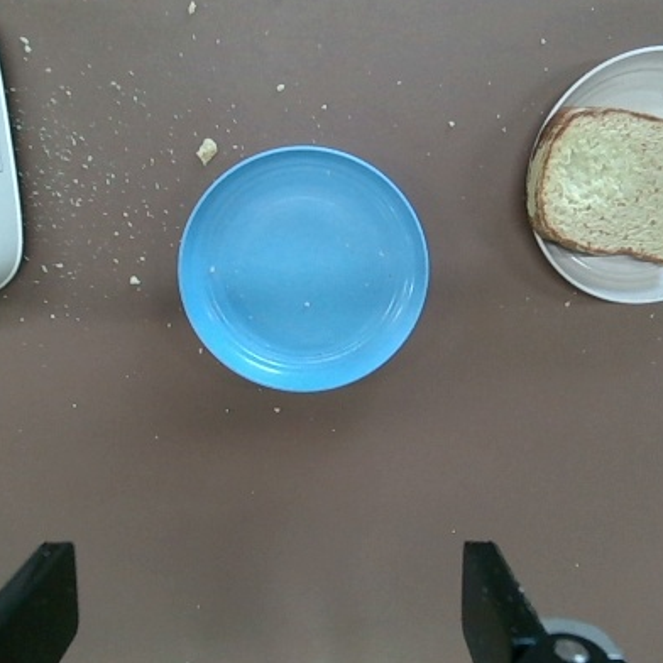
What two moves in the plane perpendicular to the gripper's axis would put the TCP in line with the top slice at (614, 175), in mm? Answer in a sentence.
It's 237 millimetres right and 134 millimetres up.

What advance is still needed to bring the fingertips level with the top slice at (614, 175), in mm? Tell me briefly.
342 millimetres ahead.

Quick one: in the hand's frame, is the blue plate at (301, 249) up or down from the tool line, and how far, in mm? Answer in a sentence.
Go 77 millimetres up.

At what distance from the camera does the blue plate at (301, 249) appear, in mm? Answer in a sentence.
The blue plate sits about 532 millimetres away.

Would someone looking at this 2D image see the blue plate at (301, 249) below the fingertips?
No.

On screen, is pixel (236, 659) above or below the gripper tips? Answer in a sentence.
In the image, pixel (236, 659) is below the gripper tips.

